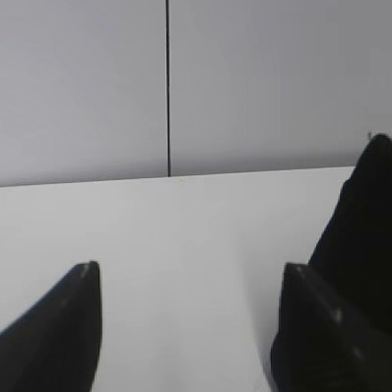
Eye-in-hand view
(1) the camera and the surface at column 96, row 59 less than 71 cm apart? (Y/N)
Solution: Y
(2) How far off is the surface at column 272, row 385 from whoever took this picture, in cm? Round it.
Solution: I'd say 31 cm.
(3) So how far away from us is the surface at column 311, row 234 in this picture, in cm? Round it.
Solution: About 42 cm from the camera.
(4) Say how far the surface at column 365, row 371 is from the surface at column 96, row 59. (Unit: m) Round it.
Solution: approx 0.42 m
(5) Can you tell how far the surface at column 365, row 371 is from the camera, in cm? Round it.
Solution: I'd estimate 8 cm.
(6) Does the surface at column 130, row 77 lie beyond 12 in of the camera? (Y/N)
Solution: Y
